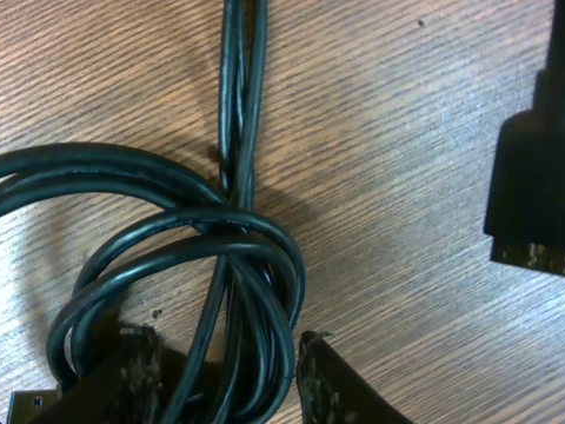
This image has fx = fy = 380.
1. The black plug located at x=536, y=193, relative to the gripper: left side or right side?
right
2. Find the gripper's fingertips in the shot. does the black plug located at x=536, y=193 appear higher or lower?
higher
